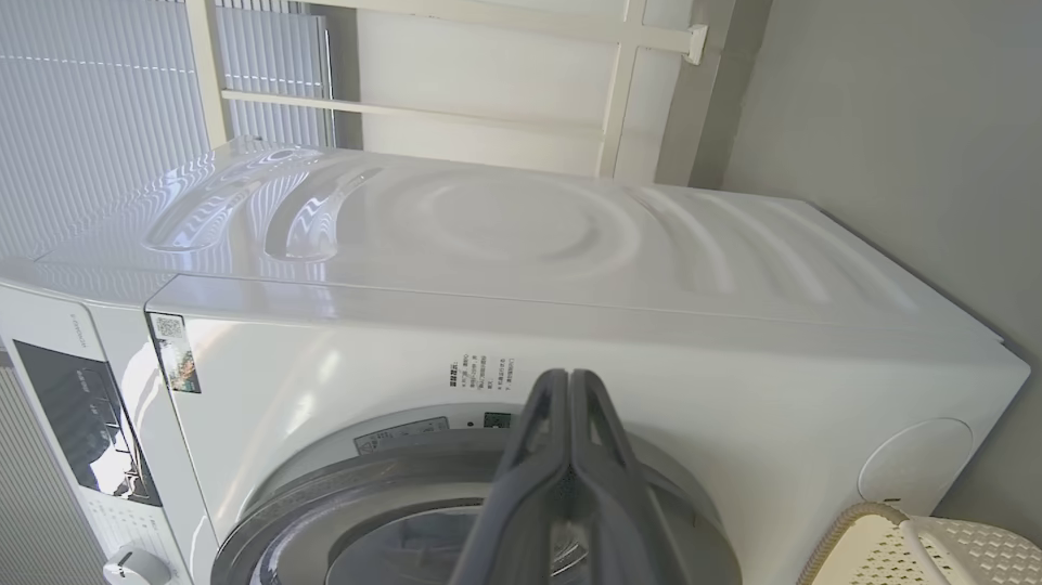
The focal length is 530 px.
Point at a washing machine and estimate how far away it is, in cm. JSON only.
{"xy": [286, 335], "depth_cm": 35.3}
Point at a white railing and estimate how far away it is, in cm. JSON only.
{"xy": [624, 31], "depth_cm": 101.7}
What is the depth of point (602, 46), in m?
1.068
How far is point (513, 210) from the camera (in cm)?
54.4
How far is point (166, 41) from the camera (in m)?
0.979
